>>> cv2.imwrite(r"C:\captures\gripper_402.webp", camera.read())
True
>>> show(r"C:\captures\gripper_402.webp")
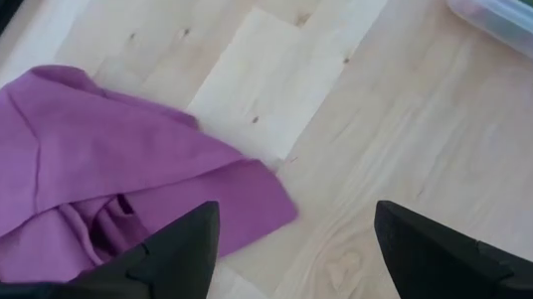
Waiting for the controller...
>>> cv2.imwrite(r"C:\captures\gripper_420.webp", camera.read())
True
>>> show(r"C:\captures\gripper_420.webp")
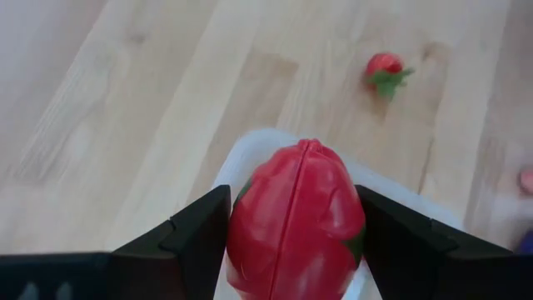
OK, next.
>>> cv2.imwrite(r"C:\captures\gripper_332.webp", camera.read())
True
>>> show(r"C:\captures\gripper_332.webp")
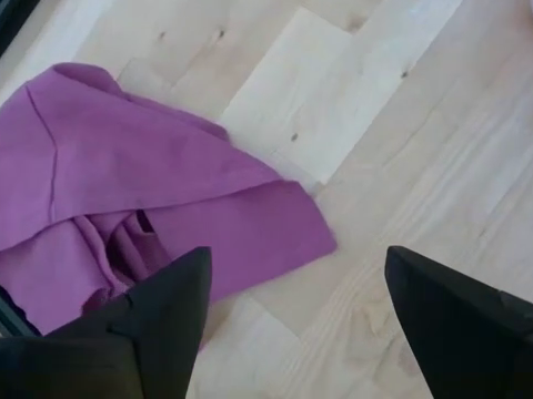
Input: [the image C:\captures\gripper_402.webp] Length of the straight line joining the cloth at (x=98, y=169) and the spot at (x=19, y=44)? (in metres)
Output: That's roughly 0.176 m.
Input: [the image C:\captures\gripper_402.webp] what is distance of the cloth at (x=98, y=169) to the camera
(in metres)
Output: The cloth at (x=98, y=169) sits about 0.240 m away.
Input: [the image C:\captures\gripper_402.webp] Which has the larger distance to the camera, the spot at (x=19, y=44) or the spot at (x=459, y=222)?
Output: The spot at (x=19, y=44) is more distant.
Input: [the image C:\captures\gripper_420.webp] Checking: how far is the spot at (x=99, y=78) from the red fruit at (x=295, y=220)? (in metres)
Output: It comes to 0.242 m.
